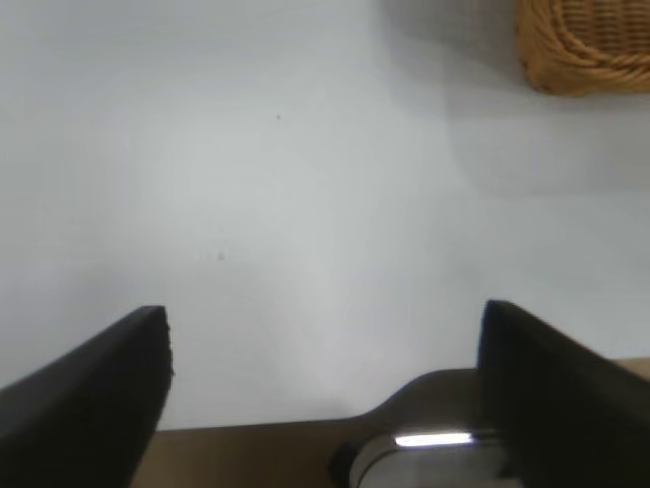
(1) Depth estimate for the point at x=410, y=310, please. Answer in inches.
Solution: approx. 12.3 in
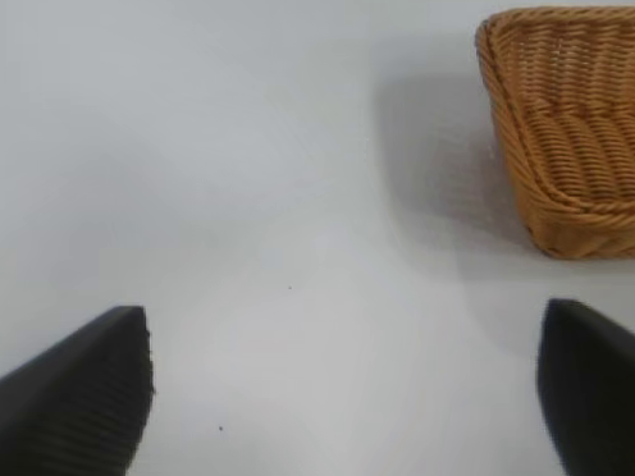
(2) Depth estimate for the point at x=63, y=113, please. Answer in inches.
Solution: approx. 20.9 in
